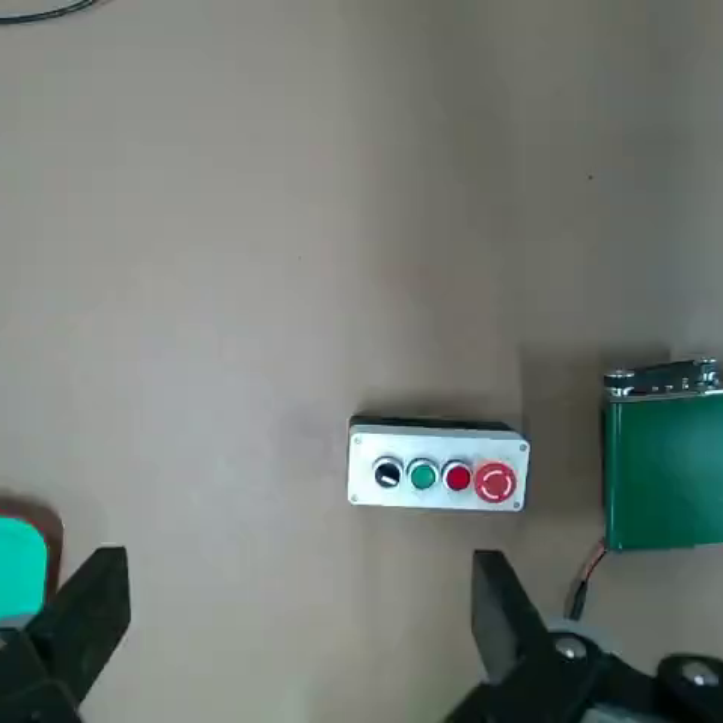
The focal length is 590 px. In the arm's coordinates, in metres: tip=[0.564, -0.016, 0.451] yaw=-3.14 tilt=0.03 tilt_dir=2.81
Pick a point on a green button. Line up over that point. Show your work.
Green button: at (420, 475)
Where the gripper would land: (322, 359)
Gap right in the picture ≈ 0.092 m
Gap up in the picture ≈ -0.101 m
Picture right, in the arm's axes = (cos(yaw), sin(yaw)) = (cos(-3.14), sin(-3.14)) = (-1.000, -0.002)
Picture up, in the arm's axes = (-sin(yaw), cos(yaw)) = (0.002, -1.000)
Move = gap right × picture right + gap up × picture up = 0.092 × (-1.000, -0.002) + (-0.101) × (0.002, -1.000) = (-0.092, 0.101) m
Target = tip + move = (0.564, -0.016) + (-0.092, 0.101) = (0.472, 0.085) m
Length of the move = √((-0.092)² + 0.101²) = 0.137 m
Lined up to begin with (within 0.02 m)? 0.137 ≥ 0.02, so no
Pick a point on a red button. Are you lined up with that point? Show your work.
Red button: at (494, 478)
Where the gripper would land: (322, 359)
Gap right in the picture ≈ 0.159 m
Gap up in the picture ≈ -0.102 m
Picture right, in the arm's axes = (cos(yaw), sin(yaw)) = (cos(-3.14), sin(-3.14)) = (-1.000, -0.002)
Picture up, in the arm's axes = (-sin(yaw), cos(yaw)) = (0.002, -1.000)
Move = gap right × picture right + gap up × picture up = 0.159 × (-1.000, -0.002) + (-0.102) × (0.002, -1.000) = (-0.159, 0.102) m
Target = tip + move = (0.564, -0.016) + (-0.159, 0.102) = (0.405, 0.086) m
Length of the move = √((-0.159)² + 0.102²) = 0.189 m
Lined up (within 0.02 m)? 0.189 ≥ 0.02, so no
